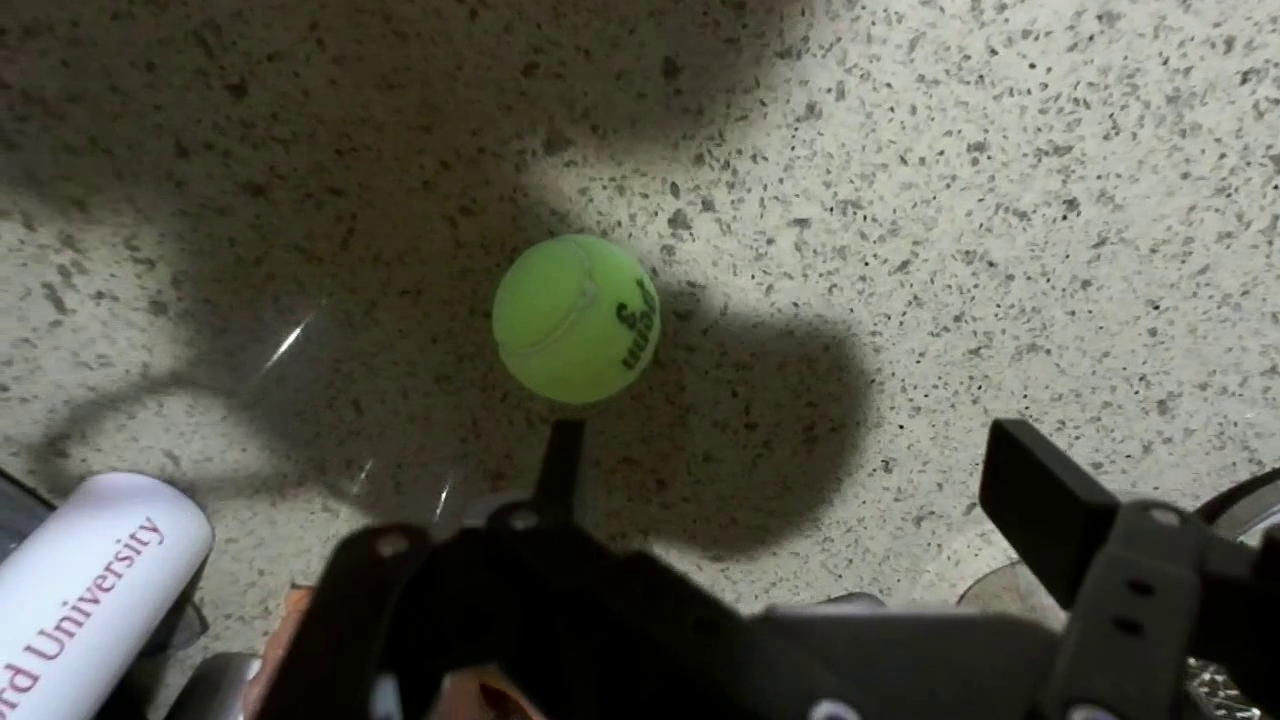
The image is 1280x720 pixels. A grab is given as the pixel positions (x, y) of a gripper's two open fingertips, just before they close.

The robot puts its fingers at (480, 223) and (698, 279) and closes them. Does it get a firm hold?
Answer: No

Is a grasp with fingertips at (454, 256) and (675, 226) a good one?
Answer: No

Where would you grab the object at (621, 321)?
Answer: [[472, 286], [683, 330]]

